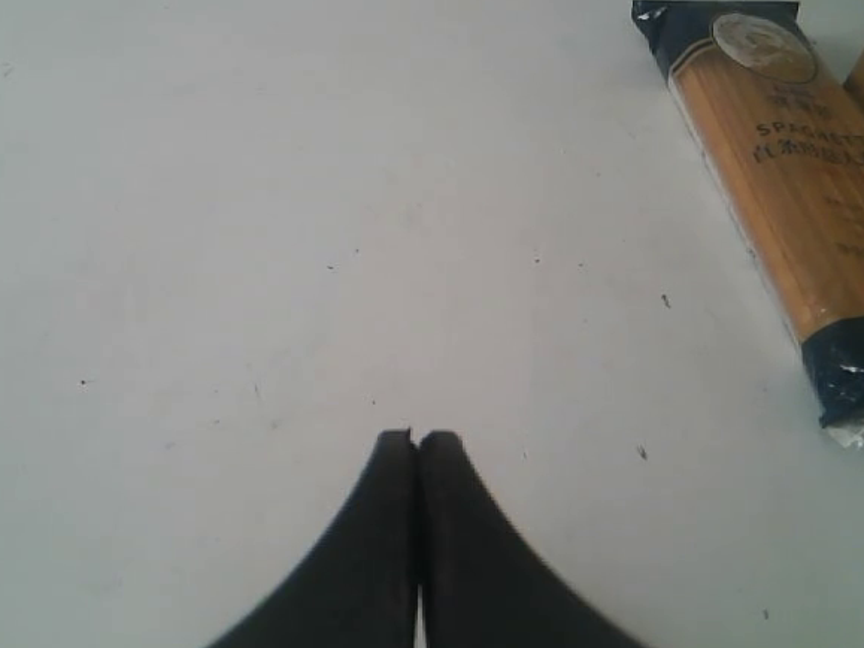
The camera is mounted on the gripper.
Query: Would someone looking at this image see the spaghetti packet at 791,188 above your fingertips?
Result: Yep
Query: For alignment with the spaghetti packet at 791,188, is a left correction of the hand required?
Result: Nope
